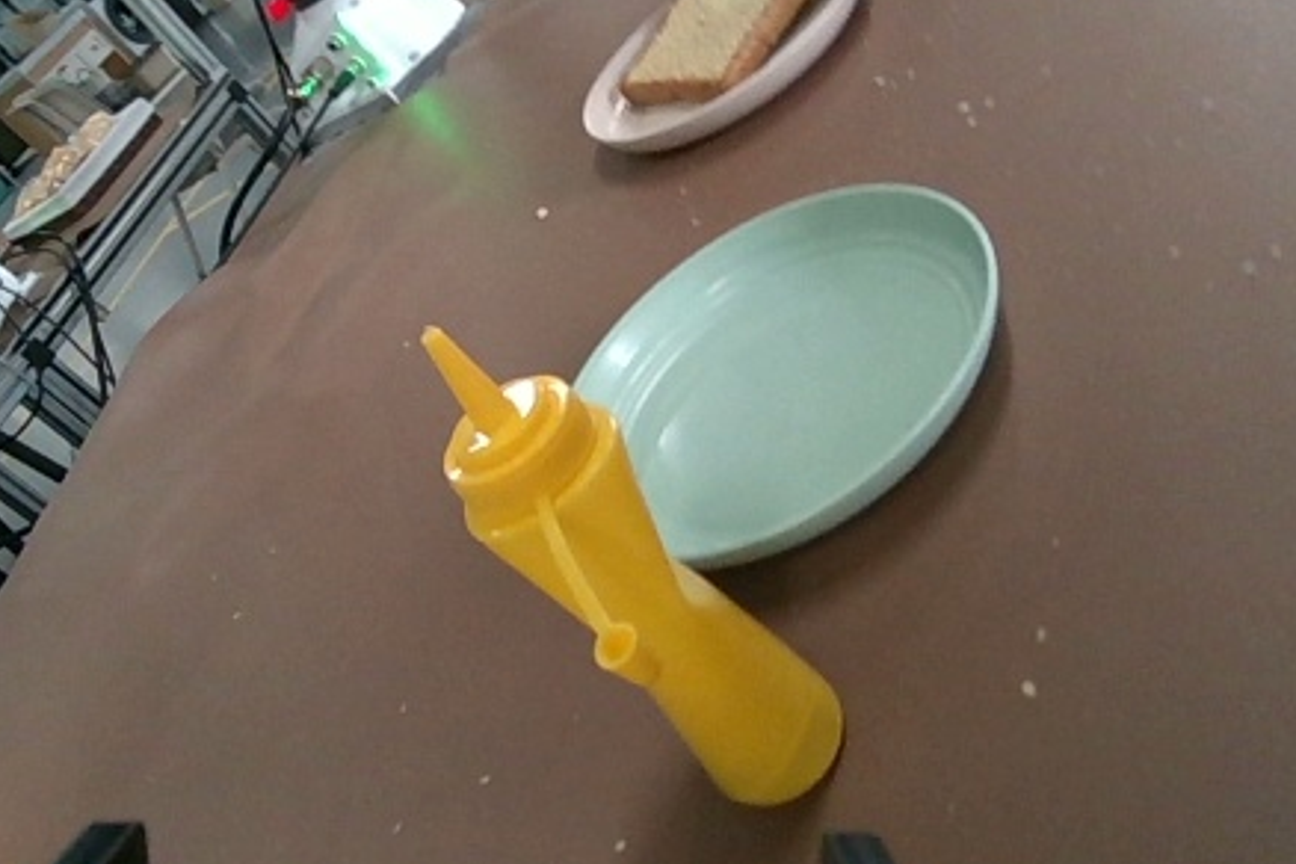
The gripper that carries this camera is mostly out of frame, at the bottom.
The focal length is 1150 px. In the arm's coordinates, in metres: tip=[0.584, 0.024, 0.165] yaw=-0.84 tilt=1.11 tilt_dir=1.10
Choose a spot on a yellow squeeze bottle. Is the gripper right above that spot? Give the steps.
Yellow squeeze bottle: at (540, 471)
Where the gripper would land: below the image
Error right in the image ≈ -0.013 m
Error up in the image ≈ 0.116 m
Image right, in the arm's axes = (cos(yaw), sin(yaw)) = (cos(-0.84), sin(-0.84)) = (0.667, -0.745)
Image up, in the arm's axes = (-sin(yaw), cos(yaw)) = (0.745, 0.667)
Move = error right · image right + error up · image up = -0.013 · (0.667, -0.745) + 0.116 · (0.745, 0.667) = (0.078, 0.087) m
New position = tip + move = (0.584, 0.024) + (0.078, 0.087) = (0.662, 0.111) m
Distance to move = √(0.078² + 0.087²) = 0.117 m
Lined up (within 0.02 m)? 0.117 ≥ 0.02, so no
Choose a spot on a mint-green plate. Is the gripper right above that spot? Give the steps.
Mint-green plate: at (782, 377)
Where the gripper would land: below the image
Error right in the image ≈ 0.004 m
Error up in the image ≈ 0.292 m
Image right, in the arm's axes = (cos(yaw), sin(yaw)) = (cos(-0.84), sin(-0.84)) = (0.667, -0.745)
Image up, in the arm's axes = (-sin(yaw), cos(yaw)) = (0.745, 0.667)
Move = error right · image right + error up · image up = 0.004 · (0.667, -0.745) + 0.292 · (0.745, 0.667) = (0.220, 0.192) m
New position = tip + move = (0.584, 0.024) + (0.220, 0.192) = (0.804, 0.216) m
Distance to move = √(0.220² + 0.192²) = 0.292 m
Lined up (within 0.02 m)? 0.292 ≥ 0.02, so no
